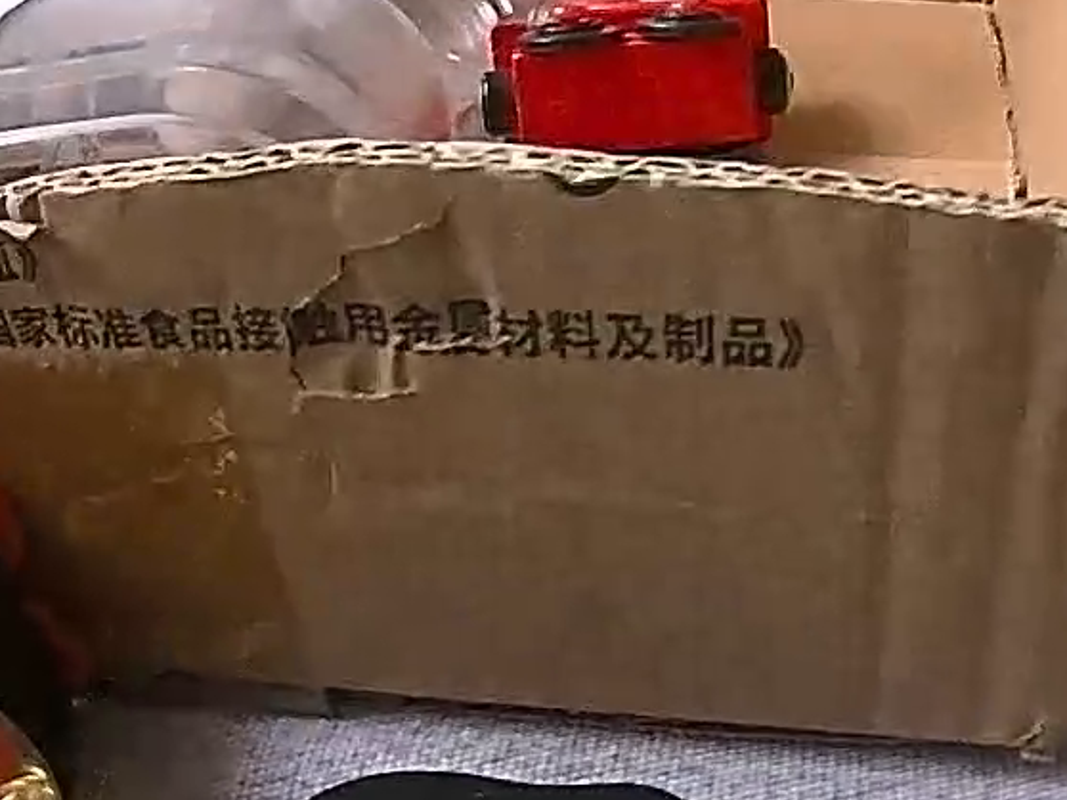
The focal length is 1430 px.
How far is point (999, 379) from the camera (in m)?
0.134
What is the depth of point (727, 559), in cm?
15.6
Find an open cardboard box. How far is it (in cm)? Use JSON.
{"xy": [477, 458], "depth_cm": 15.2}
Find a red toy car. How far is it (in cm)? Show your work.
Position in the image: (630, 66)
Opposite edges: (491, 65), (791, 76)
Apparent size = √((791 − 491)² + (76 − 65)²) = 300 px
True size ≈ 5.3 cm
Depth = focal length × true size ÷ apparent size = 1430 × 5.3 ÷ 300 = 25.3 cm
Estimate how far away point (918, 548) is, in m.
0.151
